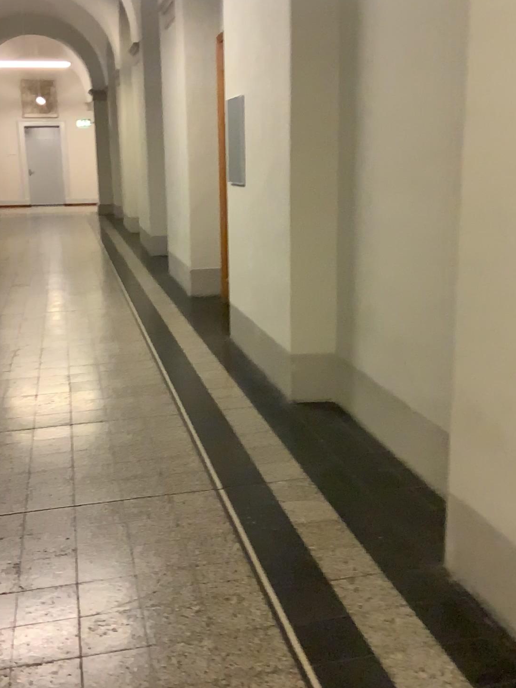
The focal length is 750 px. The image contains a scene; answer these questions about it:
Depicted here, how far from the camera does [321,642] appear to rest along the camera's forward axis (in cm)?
230

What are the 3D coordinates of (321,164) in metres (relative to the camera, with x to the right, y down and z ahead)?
(0.35, -0.99, 4.11)

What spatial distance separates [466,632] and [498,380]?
30.4 inches

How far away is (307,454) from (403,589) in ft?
3.86

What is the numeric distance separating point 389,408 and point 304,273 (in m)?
0.96

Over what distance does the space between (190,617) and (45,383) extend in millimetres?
2648

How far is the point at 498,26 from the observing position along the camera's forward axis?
6.93 ft

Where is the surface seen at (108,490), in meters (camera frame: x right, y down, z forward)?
(-0.65, 0.64, 3.31)

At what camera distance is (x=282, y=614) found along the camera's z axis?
8.01 ft

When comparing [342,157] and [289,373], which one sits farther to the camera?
[289,373]

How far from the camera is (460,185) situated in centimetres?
236

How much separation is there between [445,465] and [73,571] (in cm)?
153

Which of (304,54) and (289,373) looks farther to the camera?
(289,373)

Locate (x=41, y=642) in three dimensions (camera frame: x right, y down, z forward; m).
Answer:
(-0.65, 0.90, 2.29)

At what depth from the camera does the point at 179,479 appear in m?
3.41

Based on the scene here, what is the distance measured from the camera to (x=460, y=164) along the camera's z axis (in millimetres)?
2377

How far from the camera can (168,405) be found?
4.34 meters

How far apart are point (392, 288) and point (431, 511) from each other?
1068 mm

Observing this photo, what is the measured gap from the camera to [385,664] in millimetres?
2207

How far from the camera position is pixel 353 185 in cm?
412
